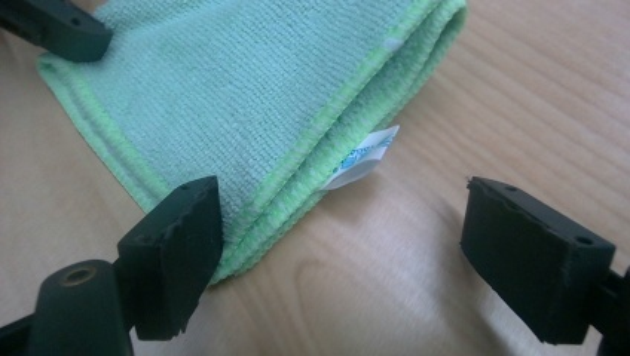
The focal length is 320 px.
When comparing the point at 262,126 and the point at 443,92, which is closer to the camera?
the point at 262,126

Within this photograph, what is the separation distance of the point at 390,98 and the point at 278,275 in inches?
2.51

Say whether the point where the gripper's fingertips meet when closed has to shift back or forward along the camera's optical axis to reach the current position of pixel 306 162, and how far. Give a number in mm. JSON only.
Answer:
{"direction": "back", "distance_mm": 22}

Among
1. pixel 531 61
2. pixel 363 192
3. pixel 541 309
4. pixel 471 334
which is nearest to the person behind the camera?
pixel 541 309

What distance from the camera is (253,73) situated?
0.10 metres

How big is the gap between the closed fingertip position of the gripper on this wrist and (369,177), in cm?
1.3

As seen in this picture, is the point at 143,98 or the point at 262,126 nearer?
the point at 262,126

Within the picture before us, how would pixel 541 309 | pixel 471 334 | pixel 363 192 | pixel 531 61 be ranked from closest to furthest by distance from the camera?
pixel 541 309
pixel 471 334
pixel 363 192
pixel 531 61

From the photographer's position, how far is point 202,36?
0.357ft

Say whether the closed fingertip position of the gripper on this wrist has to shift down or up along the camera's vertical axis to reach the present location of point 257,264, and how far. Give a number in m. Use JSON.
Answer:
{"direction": "down", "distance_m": 0.022}

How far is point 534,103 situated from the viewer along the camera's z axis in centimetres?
12.5

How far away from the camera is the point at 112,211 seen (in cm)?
11.4

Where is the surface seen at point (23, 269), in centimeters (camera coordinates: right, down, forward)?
(-9.7, 3.1, 10.7)

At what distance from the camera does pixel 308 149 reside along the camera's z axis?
0.289ft

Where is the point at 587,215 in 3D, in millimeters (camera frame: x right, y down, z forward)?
(90, 13, 105)

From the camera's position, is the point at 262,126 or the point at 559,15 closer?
the point at 262,126

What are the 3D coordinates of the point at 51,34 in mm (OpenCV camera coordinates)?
(-98, -53, 119)

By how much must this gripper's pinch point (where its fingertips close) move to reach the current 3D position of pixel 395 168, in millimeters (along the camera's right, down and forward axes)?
(21, -10, 4)

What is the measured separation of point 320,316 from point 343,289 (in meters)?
0.01

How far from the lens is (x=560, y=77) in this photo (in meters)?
0.13

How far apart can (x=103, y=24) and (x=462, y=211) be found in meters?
0.15

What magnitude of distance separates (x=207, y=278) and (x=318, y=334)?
39 mm

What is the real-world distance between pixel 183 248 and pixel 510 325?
0.09 metres

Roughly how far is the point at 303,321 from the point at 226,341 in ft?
0.08

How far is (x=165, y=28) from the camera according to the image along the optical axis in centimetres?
13.0

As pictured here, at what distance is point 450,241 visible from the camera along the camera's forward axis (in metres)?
0.10

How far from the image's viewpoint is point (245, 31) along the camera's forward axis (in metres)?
0.10
